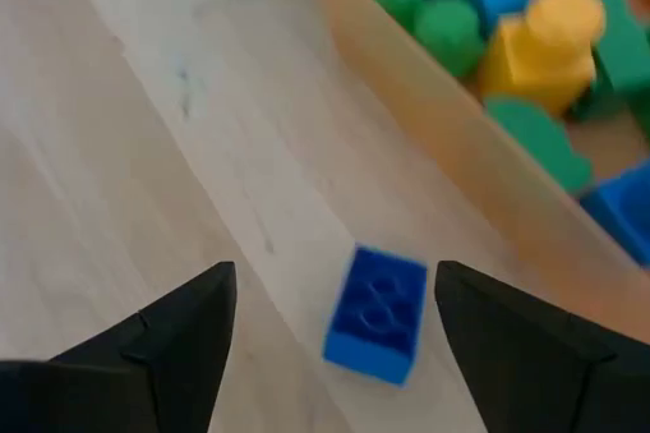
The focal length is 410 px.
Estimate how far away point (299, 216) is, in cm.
19.7
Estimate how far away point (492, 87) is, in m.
0.177
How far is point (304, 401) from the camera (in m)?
0.172
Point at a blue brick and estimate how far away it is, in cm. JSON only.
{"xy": [372, 339], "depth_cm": 14.8}
